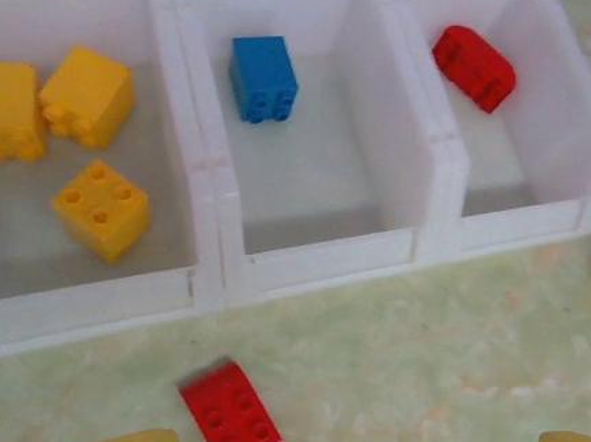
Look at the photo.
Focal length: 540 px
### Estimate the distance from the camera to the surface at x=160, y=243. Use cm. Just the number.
31.1

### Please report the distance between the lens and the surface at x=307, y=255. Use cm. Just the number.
27.8

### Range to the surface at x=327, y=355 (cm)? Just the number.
30.5

